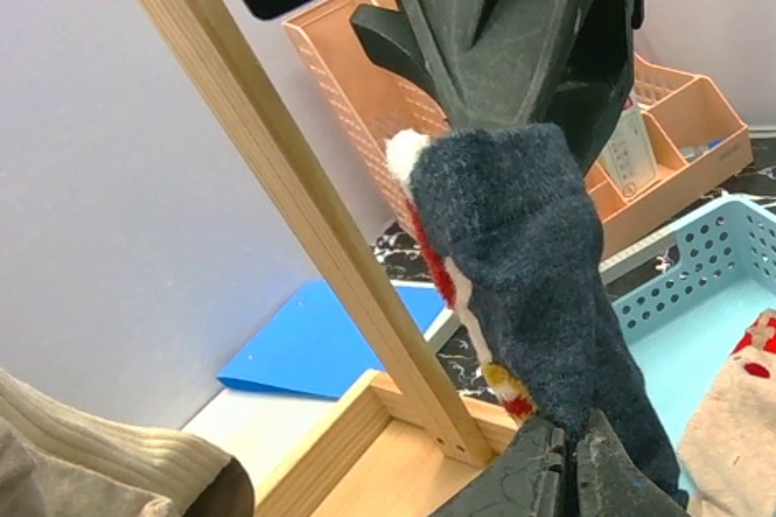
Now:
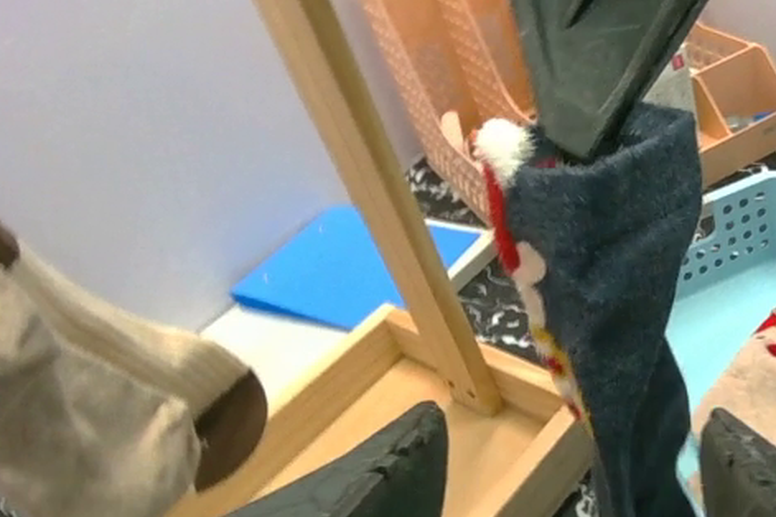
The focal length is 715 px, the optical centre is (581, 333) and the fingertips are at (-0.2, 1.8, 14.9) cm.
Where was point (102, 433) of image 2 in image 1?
out of view
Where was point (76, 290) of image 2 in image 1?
[51, 402]
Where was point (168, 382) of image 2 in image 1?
[151, 480]
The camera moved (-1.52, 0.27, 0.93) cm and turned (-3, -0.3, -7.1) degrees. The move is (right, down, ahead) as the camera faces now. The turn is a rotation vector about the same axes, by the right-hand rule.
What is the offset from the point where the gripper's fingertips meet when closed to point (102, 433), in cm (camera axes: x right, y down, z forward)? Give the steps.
In image 1: out of view, so can't triangulate
Depth ≈ 25.4 cm
Right of the camera ≈ -17.3 cm
Down from the camera ≈ 3.6 cm
From the fingertips = (right, down, depth) - fingertips = (-17.3, 3.6, 25.4) - (-0.2, 1.8, 14.9) = (-17.1, 1.8, 10.5) cm
Between the fingers? no
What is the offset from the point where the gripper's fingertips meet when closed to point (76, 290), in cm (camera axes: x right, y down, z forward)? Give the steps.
In image 1: (51, 402)
Lens distortion: small, but the shift is too small to rely on once the turn is undone
Depth ≈ 28.9 cm
Right of the camera ≈ -20.7 cm
Down from the camera ≈ -1.7 cm
From the fingertips = (right, down, depth) - fingertips = (-20.7, -1.7, 28.9) - (-0.2, 1.8, 14.9) = (-20.5, -3.5, 14.0) cm
Between the fingers? no
